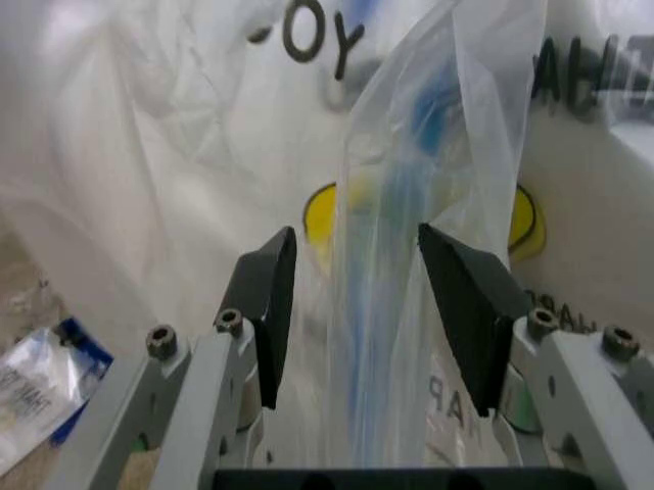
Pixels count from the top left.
1. I wonder if the spot at pixel (646, 90) is further away from the camera than the spot at pixel (632, 280). (Y/N)
N
2. I wonder if the spot at pixel (612, 184) is further away from the camera than the spot at pixel (535, 218). (Y/N)
N
3. depth from camera for the spot at pixel (557, 32)
[centimetres] Roughly is fine.
approx. 21 cm
4. What distance is there between the spot at pixel (632, 280) and the spot at pixel (557, 32), in centimetres? Roughly is fine.
approx. 13 cm
5. Need depth of the spot at pixel (641, 294) from the camera. [centimetres] Roughly is fine.
approx. 21 cm
6. dist the spot at pixel (535, 218) to the spot at pixel (646, 90), in centimetres? Roughly is fine.
approx. 9 cm
